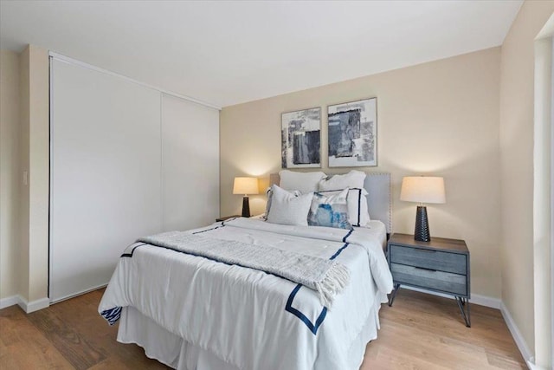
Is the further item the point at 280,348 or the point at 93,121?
the point at 93,121

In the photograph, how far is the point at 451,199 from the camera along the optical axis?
2461 millimetres

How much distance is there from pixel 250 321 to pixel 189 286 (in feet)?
1.47

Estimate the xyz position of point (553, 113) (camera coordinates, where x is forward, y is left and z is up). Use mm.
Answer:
(1461, -1620, 421)

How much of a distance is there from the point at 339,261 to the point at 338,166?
178 cm

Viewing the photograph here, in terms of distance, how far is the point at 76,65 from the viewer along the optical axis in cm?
255

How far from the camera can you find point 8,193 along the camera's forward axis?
239cm

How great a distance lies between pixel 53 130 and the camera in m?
2.40

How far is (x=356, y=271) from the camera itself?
1.46 m

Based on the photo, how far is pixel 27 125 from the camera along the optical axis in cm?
230

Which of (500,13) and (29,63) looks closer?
(500,13)

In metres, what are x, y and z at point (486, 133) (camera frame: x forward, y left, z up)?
(2.31, -1.94, 0.47)

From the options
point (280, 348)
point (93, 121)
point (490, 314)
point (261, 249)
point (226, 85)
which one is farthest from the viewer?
point (226, 85)

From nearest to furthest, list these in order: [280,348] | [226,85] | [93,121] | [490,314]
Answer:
1. [280,348]
2. [490,314]
3. [93,121]
4. [226,85]

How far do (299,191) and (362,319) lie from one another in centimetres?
162

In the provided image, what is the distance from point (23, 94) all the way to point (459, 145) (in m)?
4.21

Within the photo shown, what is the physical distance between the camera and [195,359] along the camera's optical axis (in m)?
1.42

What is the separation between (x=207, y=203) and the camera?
402cm

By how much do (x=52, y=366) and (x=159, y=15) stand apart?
2.50 m

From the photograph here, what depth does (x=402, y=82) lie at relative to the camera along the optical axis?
8.80 ft

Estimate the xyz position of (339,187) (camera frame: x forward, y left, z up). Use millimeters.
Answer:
(2641, -664, -27)

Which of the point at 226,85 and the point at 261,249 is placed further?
the point at 226,85

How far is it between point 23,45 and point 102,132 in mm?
926
